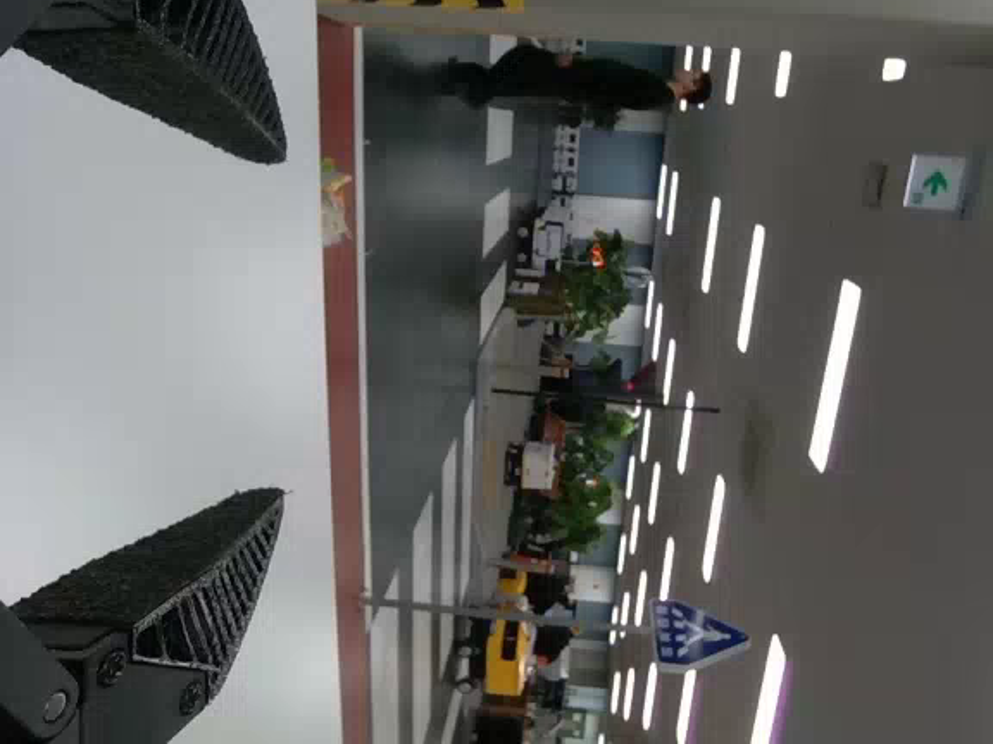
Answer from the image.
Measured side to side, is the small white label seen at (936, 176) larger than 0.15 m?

yes

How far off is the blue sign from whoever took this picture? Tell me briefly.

The blue sign appears at a camera distance of 3.28 m.

